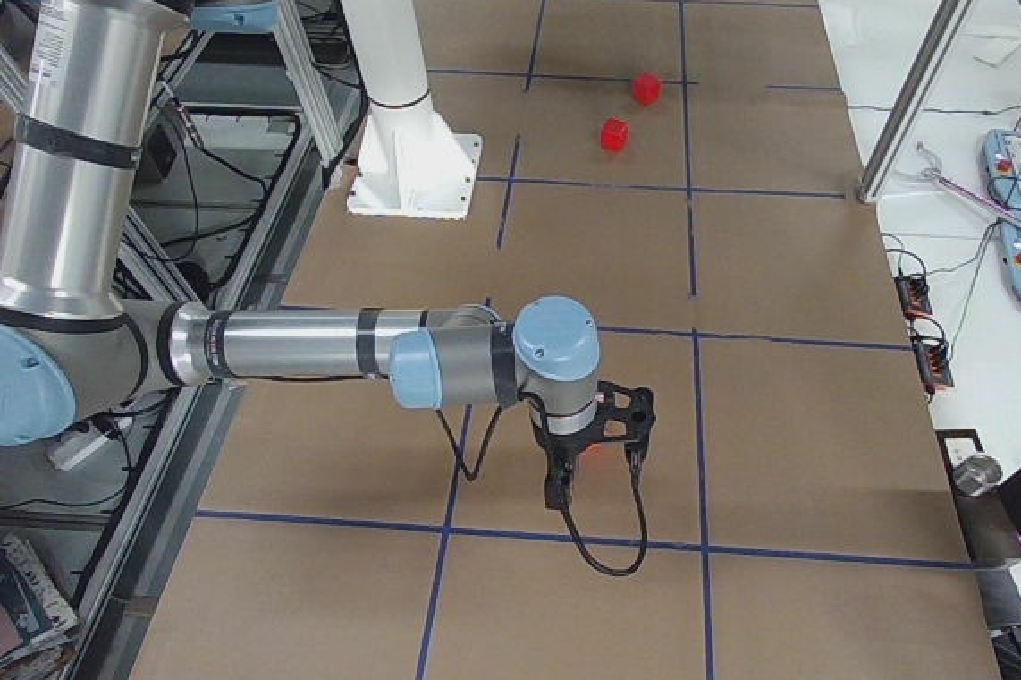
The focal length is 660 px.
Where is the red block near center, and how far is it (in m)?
(614, 133), 1.518 m
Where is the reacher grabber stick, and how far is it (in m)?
(934, 172), 1.645 m
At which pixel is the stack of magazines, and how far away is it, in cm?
(38, 627), 152.8 cm
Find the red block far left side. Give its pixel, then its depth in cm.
(646, 86), 162.0 cm
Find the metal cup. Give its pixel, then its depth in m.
(975, 475), 1.086 m
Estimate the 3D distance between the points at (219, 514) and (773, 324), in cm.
100.9
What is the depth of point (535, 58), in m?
1.767
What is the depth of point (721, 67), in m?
1.741
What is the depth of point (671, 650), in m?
0.927
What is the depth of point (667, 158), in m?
1.529
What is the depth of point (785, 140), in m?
1.571
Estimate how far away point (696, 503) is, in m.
1.050
